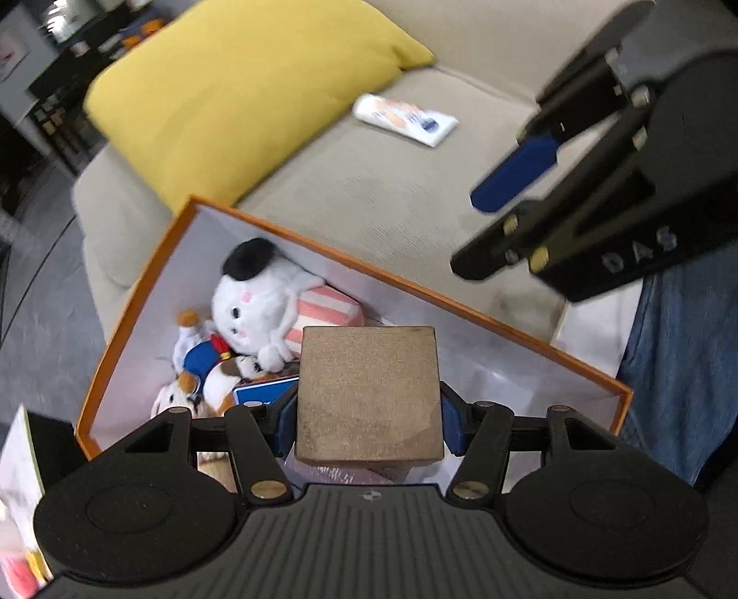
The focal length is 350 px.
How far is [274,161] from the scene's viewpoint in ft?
1.187

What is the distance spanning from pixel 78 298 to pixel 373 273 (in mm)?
1474

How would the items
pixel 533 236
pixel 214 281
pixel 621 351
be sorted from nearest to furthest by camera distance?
pixel 533 236 < pixel 621 351 < pixel 214 281

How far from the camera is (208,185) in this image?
328 mm

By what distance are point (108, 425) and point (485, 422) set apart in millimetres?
274

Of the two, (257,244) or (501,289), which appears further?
(501,289)

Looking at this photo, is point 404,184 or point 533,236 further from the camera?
point 404,184

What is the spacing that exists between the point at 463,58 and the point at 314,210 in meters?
0.310

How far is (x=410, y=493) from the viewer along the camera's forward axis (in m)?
0.061

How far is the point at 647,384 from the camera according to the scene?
7.39 inches

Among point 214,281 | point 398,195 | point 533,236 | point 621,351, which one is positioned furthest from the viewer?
point 398,195

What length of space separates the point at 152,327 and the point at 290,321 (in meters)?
0.115

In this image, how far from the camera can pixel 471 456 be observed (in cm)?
7.4

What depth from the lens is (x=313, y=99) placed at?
345 mm

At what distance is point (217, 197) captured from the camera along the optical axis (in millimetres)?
339

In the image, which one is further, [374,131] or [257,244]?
[374,131]

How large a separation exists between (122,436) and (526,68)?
22.80 inches

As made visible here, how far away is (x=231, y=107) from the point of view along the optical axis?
12.23 inches

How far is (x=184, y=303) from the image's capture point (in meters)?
0.242

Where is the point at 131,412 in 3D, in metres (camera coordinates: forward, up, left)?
(0.222, -0.082, 0.198)

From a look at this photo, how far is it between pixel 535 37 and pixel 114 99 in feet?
1.782

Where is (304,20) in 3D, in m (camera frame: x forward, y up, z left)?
(0.322, 0.373, 0.091)

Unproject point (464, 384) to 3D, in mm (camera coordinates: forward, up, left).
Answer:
(227, -50, -60)
